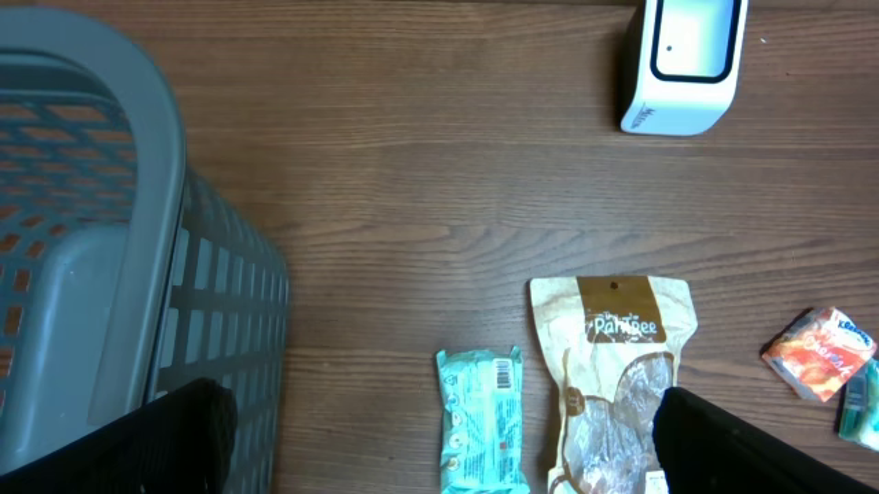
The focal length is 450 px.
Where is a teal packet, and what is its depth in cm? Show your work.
Location: (481, 375)
Edge pixels: (443, 424), (520, 420)
Span in the image = sqrt((520 - 443)**2 + (424 - 420)**2) = 77 px
True span ~ 6.7 cm
Depth = focal length * true span / span in the image = 450 * 6.7 / 77 = 39.2 cm
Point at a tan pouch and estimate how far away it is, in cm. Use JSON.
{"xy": [614, 323], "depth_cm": 39.1}
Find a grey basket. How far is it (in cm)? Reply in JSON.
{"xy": [144, 286], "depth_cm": 13.1}
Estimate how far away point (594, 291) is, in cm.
40.7
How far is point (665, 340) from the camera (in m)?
0.385
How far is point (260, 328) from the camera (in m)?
0.322
